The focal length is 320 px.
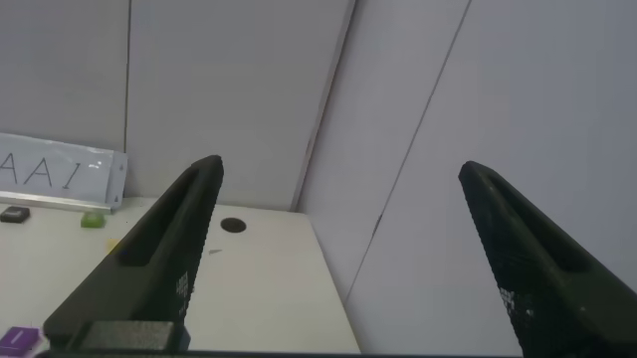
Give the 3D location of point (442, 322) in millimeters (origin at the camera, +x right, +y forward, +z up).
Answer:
(168, 426, -186)

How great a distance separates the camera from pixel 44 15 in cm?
55.2

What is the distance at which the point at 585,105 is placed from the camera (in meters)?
0.30

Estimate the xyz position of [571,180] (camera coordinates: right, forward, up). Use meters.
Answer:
(0.241, 0.302, 0.002)

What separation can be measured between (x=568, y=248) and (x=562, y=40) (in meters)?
0.34

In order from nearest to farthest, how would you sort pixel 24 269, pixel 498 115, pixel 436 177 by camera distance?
pixel 498 115 → pixel 436 177 → pixel 24 269

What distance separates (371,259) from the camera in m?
0.59

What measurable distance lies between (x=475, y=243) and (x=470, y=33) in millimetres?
275

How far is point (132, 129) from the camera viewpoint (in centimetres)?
67.8

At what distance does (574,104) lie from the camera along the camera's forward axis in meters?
0.30

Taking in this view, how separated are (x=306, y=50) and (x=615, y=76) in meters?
0.55

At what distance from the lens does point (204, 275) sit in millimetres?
595

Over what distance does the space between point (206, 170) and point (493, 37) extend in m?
0.42

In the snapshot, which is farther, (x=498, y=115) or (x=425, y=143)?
(x=425, y=143)

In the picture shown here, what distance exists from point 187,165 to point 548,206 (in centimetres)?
68.5

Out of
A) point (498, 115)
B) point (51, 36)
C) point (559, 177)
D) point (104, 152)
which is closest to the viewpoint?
point (559, 177)

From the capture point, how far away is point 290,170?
83.9 centimetres

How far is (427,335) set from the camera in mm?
447

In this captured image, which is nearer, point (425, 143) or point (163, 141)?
point (425, 143)

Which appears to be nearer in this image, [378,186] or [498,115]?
[498,115]

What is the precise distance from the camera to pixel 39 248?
1.782 feet

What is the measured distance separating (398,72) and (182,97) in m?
0.44

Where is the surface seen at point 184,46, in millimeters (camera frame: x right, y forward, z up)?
(-258, 631, 268)
